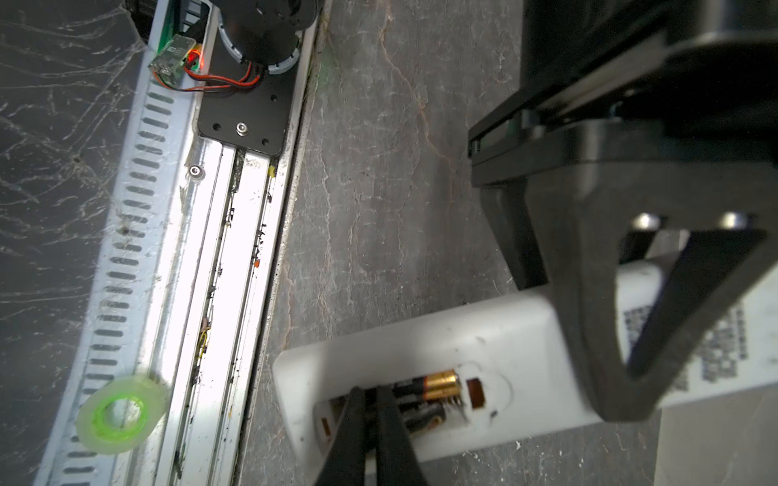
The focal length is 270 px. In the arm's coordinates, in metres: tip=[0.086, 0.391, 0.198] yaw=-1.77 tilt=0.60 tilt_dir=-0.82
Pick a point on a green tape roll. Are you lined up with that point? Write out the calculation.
Green tape roll: pixel (106, 439)
Spot straight below the gripper: (298, 300)
Gap right in the picture ≈ -0.142 m
Gap up in the picture ≈ -0.085 m
Picture right, in the arm's axes = (cos(yaw), sin(yaw)) = (cos(-1.77), sin(-1.77)) = (-0.198, -0.980)
Picture up, in the arm's axes = (-sin(yaw), cos(yaw)) = (0.980, -0.198)
Move = gap right × picture right + gap up × picture up = -0.142 × (-0.198, -0.980) + (-0.085) × (0.980, -0.198) = (-0.055, 0.156) m
Goal = tip + move = (0.086, 0.391) + (-0.055, 0.156) = (0.031, 0.547) m
Length of the move = √((-0.055)² + 0.156²) = 0.165 m
Lined up (within 0.02 m)? 0.165 ≥ 0.02, so no
